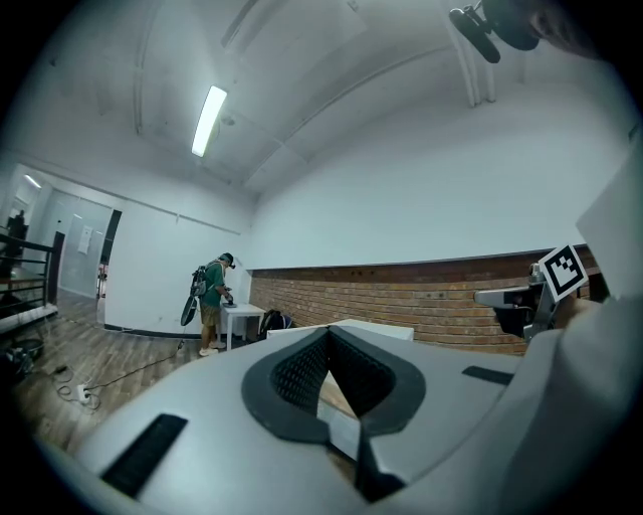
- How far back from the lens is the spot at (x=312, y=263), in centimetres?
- roughly 154.6 cm
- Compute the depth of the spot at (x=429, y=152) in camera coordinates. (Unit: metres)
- roughly 0.944 m
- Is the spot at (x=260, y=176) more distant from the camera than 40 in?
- yes
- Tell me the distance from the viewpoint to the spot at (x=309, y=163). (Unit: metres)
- roughly 2.031 m
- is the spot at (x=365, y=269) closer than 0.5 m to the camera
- no
